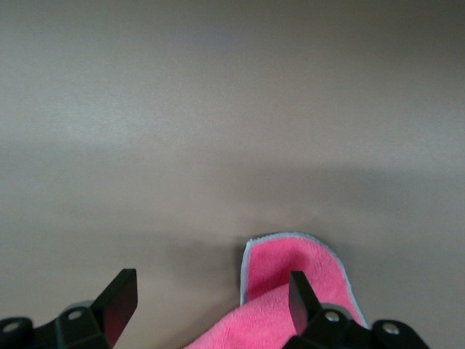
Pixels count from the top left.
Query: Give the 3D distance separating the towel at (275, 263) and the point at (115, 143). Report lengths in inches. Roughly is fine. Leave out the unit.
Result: 6
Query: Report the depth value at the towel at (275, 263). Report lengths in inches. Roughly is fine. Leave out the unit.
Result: 9
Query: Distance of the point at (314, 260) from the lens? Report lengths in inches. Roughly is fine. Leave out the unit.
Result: 9
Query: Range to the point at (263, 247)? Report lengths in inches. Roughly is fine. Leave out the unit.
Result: 9
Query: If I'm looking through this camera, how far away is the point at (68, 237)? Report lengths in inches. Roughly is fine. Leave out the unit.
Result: 9
